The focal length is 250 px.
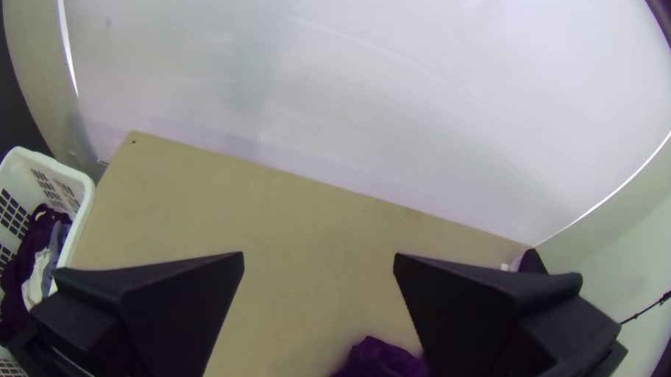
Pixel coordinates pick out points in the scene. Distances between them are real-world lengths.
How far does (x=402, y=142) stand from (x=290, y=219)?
0.978ft

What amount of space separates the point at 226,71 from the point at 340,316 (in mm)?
473

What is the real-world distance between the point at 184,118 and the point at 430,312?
2.014 ft

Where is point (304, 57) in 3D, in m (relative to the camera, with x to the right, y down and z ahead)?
(-0.051, -0.226, 0.395)

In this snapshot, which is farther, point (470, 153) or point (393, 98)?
point (470, 153)

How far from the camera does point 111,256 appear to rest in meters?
0.252

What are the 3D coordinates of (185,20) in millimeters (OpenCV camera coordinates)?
(-258, -304, 318)

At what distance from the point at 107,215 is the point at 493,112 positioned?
0.736 m

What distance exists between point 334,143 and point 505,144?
1.359ft

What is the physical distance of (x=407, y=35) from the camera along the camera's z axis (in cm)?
34.7

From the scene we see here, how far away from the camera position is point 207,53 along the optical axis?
380mm

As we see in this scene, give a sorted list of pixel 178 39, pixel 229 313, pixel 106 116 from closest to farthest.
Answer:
pixel 229 313
pixel 178 39
pixel 106 116

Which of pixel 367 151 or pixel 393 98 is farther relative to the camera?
pixel 367 151

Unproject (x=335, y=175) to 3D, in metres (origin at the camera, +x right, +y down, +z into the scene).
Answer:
(0.001, -0.033, 0.640)

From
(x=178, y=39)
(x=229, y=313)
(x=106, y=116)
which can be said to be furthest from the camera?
(x=106, y=116)

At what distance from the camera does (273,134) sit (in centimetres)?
54.1

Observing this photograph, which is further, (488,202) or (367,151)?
(488,202)

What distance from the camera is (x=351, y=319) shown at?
0.349 metres

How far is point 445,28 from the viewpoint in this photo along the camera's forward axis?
32.4cm

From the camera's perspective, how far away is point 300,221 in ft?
1.339

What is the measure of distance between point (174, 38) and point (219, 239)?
1.262 feet

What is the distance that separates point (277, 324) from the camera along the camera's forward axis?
307mm

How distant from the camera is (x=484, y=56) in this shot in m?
0.350
